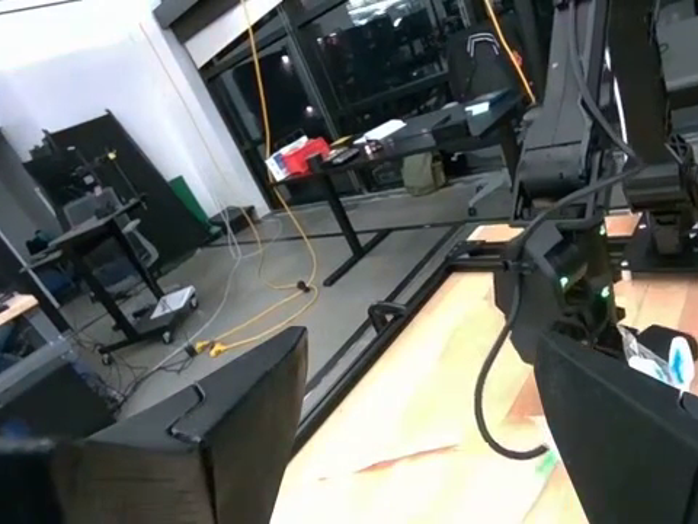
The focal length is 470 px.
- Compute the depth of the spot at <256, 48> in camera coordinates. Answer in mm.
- 4497 mm
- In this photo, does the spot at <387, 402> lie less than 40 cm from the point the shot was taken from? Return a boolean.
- false
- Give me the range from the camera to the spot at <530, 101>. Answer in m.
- 2.385 m
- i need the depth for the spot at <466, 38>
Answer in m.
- 3.165 m
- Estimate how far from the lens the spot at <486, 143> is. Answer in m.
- 2.302 m
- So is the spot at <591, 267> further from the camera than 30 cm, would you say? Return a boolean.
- true
